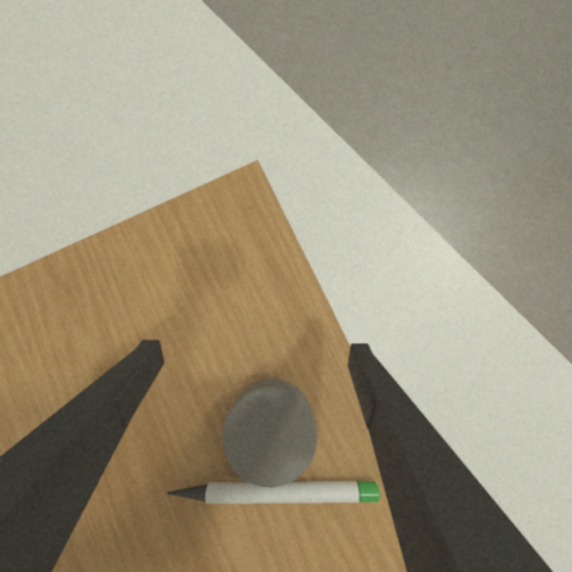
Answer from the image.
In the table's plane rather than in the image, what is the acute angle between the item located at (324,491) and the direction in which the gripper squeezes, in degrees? 1 deg
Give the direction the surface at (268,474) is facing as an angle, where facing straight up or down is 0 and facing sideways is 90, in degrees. 0 deg
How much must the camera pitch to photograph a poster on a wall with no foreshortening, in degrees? 84 deg
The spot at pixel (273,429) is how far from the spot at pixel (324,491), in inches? 2in
